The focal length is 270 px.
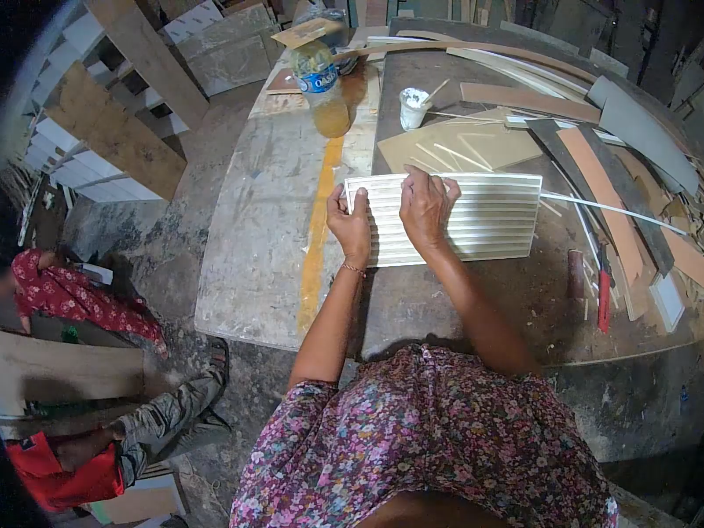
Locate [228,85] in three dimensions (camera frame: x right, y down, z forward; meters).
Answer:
(-1.325, -1.835, 2.142)

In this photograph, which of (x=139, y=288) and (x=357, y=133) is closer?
(x=357, y=133)

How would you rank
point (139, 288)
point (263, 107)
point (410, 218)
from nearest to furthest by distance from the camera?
point (410, 218) → point (263, 107) → point (139, 288)

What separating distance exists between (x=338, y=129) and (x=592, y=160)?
2.171 feet

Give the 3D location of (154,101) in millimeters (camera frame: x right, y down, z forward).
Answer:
(-1698, -1357, 1491)

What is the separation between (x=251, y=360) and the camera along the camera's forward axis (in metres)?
1.438

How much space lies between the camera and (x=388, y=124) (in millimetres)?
587

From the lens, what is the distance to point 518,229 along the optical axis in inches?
16.61

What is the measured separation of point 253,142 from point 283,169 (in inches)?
6.88

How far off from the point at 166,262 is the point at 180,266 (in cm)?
20.8

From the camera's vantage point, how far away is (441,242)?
1.231 feet

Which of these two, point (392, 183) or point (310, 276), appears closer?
point (392, 183)

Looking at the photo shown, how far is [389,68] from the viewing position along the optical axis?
0.651 metres

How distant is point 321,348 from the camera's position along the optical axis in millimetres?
358

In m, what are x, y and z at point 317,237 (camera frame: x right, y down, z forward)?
(-0.078, -0.060, 0.601)

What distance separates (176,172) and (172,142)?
0.345 meters

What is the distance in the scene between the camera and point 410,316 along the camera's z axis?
47.0 centimetres

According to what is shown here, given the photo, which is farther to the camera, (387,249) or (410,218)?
(387,249)

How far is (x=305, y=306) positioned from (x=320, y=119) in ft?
1.493

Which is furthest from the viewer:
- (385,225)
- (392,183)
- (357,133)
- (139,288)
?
(139,288)

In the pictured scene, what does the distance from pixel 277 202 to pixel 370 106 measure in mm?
370

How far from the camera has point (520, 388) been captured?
236mm

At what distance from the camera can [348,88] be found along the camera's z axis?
28.80 inches
